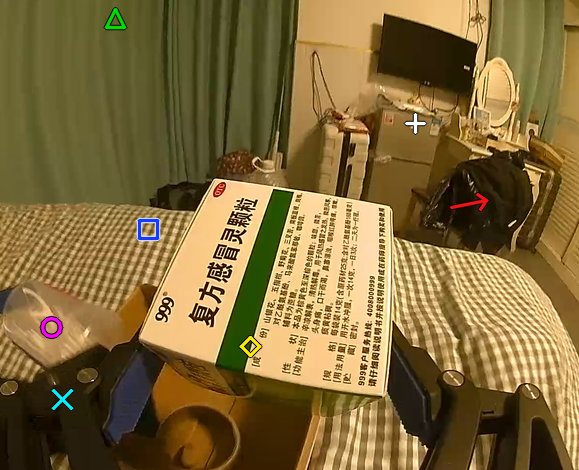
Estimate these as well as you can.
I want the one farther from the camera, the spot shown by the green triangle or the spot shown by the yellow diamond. the spot shown by the green triangle
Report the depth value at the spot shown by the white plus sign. 162.0 cm
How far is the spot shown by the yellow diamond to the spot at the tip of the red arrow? 122.7 cm
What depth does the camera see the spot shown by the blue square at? 53.1 cm
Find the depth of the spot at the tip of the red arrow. 100.2 cm
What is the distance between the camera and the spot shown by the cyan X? 5.5 cm
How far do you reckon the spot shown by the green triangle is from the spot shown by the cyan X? 178.6 cm
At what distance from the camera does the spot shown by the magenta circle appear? 14.1 cm
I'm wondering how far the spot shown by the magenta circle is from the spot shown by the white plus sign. 188.9 cm
